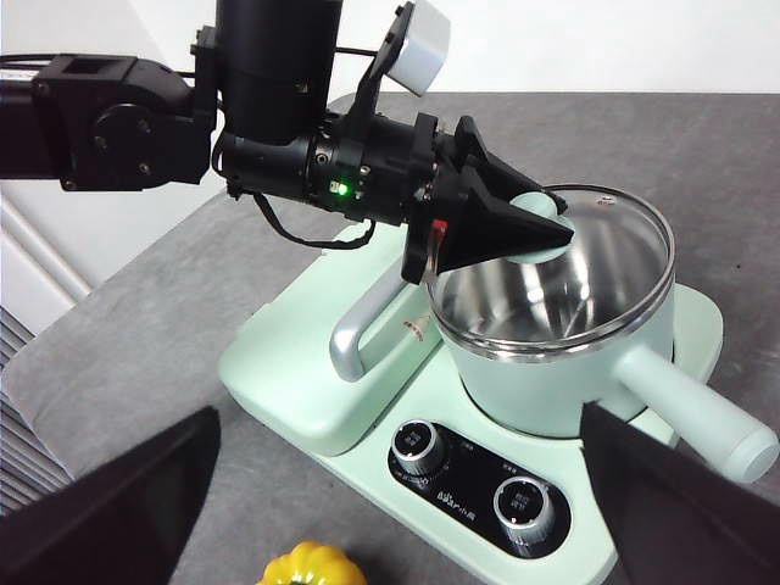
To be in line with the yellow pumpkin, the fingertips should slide 5.8 cm left.
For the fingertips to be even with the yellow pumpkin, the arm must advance 17.0 cm.
